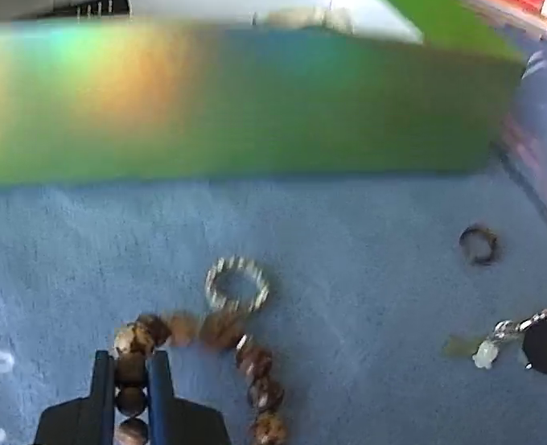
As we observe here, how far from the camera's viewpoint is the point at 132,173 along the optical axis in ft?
0.629

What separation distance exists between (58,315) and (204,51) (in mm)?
101

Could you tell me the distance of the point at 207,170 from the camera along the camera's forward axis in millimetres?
203

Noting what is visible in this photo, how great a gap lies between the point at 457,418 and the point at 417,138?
124 millimetres

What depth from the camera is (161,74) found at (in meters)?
0.161

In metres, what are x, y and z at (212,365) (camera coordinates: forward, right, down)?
(0.152, -0.018, 0.045)

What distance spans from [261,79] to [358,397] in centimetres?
11.5

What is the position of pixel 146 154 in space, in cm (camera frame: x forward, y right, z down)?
(18.7, -4.9, -2.7)

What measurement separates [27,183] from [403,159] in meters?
0.170

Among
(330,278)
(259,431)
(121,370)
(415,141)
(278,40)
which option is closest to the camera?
(121,370)

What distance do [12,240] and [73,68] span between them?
0.068m

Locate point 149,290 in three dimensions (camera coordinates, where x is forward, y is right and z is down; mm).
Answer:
(165, -42, 24)

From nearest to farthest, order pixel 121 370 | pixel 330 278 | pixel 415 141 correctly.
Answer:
1. pixel 121 370
2. pixel 330 278
3. pixel 415 141

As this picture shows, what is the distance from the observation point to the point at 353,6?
0.348 m

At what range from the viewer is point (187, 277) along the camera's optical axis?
173mm

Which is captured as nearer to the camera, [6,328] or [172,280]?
[6,328]

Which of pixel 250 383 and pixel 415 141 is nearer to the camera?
pixel 250 383

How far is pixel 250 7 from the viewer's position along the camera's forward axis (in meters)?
0.342

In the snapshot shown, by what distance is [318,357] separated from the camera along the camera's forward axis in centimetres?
16.4

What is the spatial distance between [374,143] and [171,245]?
0.103m

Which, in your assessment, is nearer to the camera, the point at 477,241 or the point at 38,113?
the point at 38,113

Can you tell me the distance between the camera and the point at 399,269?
7.93 inches

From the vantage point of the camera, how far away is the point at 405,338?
0.588 ft
